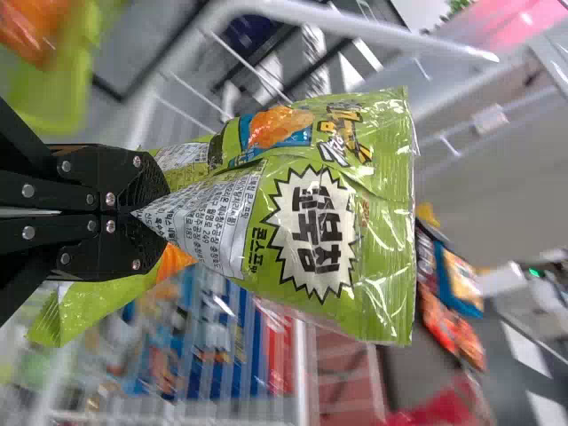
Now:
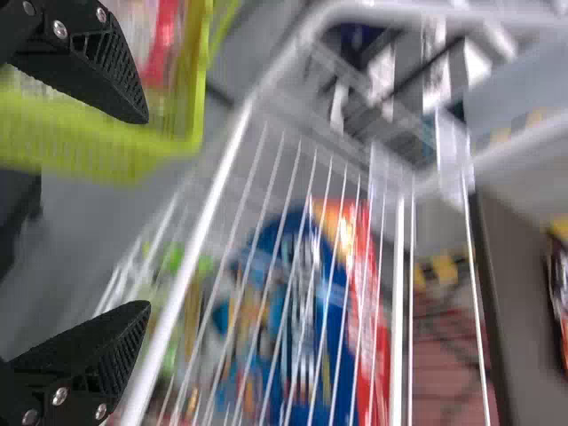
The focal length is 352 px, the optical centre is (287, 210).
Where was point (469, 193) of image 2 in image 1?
hidden
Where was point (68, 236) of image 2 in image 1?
out of view
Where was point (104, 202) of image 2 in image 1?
out of view
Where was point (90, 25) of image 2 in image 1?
on the gripper
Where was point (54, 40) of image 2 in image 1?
on the gripper
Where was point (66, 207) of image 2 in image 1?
out of view
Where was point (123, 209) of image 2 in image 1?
out of view
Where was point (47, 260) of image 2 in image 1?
out of view
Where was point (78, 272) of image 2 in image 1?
out of view
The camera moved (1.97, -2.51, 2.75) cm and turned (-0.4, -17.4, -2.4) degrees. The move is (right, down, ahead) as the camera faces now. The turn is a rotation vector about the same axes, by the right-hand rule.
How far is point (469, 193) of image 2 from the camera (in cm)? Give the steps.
Match in image 1: hidden, so can't triangulate
Depth by eye ≈ 108.4 cm
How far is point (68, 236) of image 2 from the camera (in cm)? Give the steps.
Match in image 1: out of view, so can't triangulate
Depth by eye ≈ 104.4 cm
